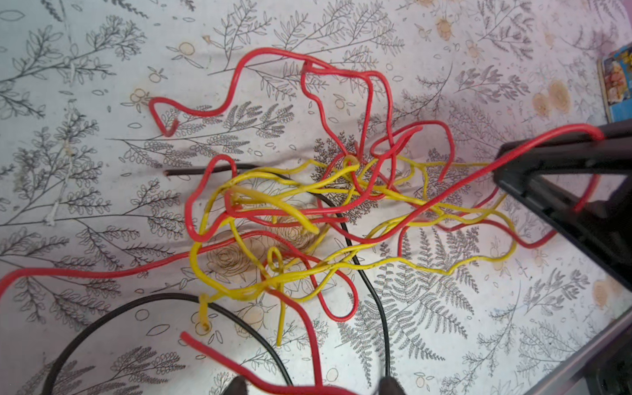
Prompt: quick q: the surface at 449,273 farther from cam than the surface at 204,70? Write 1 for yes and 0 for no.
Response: 1

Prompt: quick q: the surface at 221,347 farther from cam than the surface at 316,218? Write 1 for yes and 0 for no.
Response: 0

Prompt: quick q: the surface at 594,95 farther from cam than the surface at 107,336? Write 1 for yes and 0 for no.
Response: 1

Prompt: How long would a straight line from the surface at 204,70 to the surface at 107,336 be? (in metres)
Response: 0.153 m

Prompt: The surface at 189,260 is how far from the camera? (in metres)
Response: 0.164 m

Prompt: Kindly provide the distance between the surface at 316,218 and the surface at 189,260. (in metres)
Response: 0.083 m

